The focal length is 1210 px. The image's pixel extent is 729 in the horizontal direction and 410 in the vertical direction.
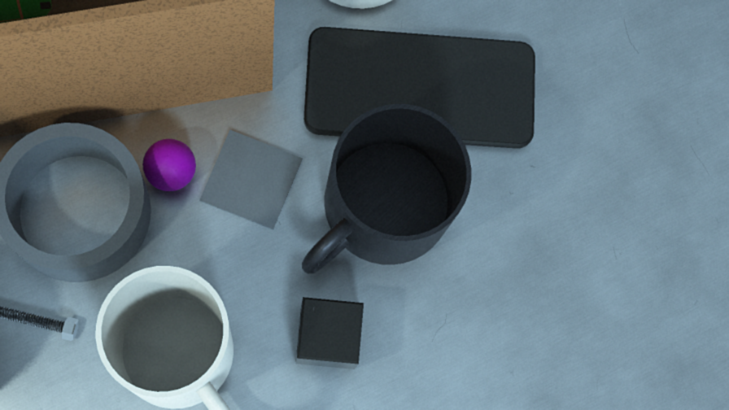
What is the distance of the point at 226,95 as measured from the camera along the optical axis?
812 millimetres

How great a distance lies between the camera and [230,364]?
0.767 metres

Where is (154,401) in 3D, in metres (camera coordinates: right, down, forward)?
(-0.124, 0.116, 0.710)

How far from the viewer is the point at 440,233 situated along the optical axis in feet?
2.453

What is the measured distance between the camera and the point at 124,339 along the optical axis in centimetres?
77.3

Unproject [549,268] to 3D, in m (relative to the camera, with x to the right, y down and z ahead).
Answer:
(0.124, 0.042, 0.810)

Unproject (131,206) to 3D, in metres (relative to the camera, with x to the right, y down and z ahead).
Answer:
(-0.144, 0.001, 0.748)

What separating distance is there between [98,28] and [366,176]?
0.743 feet

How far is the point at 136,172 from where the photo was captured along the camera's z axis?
75.2 cm

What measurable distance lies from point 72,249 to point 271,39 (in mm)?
196

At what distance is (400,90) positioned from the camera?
0.820m

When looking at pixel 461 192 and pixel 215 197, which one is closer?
pixel 461 192

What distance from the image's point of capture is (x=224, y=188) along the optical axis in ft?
2.628

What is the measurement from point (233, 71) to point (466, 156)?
159mm

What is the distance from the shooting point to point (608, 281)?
81.1 cm

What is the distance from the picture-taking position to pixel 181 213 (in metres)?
0.798

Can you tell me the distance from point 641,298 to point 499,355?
0.105 m

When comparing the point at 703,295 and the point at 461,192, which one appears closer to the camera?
the point at 461,192

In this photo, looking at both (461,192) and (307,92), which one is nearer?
(461,192)

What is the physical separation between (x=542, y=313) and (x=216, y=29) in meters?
0.289

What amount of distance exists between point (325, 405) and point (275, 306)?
0.072 m
